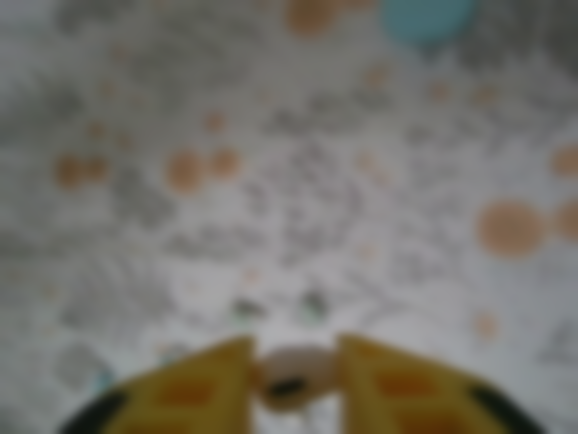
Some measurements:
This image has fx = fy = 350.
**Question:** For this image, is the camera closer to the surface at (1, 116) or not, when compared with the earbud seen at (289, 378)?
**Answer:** no

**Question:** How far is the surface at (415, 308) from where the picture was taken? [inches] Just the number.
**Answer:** 9.9

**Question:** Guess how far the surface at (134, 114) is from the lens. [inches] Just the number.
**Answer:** 13.3

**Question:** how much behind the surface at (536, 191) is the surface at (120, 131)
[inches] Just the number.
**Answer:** 4.6

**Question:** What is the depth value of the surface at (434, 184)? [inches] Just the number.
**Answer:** 9.7

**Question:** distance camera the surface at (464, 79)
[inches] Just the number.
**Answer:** 9.5

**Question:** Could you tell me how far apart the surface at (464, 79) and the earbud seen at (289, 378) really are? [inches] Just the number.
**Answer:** 9.4

